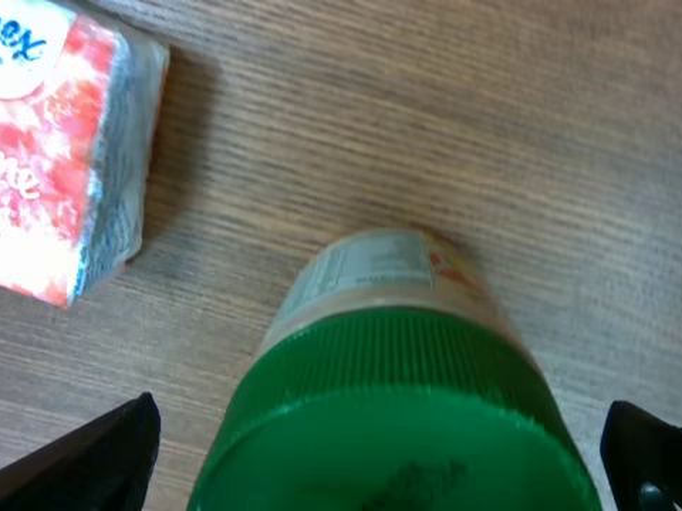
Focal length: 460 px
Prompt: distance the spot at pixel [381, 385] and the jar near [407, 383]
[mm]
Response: Close to 4 millimetres.

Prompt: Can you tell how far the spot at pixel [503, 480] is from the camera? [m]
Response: Maybe 0.06 metres.

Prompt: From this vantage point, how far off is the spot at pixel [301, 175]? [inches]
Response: Close to 5 inches.

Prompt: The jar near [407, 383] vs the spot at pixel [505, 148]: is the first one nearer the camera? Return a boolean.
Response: True

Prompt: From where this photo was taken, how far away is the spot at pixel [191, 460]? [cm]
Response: I'd say 17 centimetres.

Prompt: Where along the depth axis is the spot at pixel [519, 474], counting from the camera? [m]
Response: Approximately 0.06 metres.

